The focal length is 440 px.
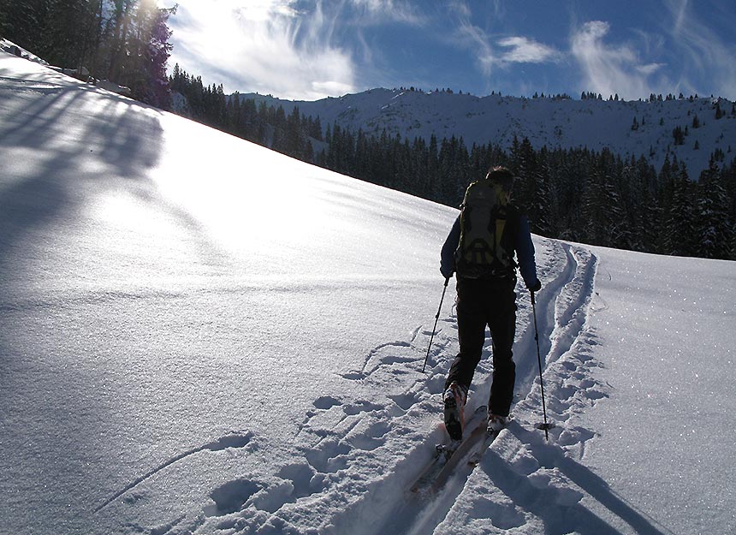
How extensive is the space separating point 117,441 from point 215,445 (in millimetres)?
618

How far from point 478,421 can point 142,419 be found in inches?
117

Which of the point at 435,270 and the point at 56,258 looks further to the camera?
the point at 435,270

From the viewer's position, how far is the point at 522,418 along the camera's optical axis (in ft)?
14.2

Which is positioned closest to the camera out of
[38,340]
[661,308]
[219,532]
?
[219,532]

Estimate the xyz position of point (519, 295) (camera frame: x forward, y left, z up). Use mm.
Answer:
(8484, -2885, -539)

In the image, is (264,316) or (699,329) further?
(699,329)

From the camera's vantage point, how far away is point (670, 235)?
132ft

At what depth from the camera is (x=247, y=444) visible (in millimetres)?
3221

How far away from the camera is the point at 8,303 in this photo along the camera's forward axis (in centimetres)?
402

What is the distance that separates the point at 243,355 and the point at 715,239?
4508cm

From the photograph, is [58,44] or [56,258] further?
[58,44]

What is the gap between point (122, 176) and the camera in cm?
981

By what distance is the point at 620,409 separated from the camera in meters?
4.52

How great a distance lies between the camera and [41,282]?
4535 mm

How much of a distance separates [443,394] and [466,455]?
0.54 m

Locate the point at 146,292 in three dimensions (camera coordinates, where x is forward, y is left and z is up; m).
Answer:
(5.00, 2.49, -0.28)

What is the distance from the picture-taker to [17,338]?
357cm

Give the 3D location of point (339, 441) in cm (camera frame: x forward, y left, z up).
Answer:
(352, 23, -138)

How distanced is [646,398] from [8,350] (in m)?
5.97

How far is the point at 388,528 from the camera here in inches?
117

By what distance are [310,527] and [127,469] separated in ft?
3.91

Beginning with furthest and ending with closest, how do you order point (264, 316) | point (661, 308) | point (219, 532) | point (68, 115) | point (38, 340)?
point (68, 115) > point (661, 308) > point (264, 316) > point (38, 340) > point (219, 532)
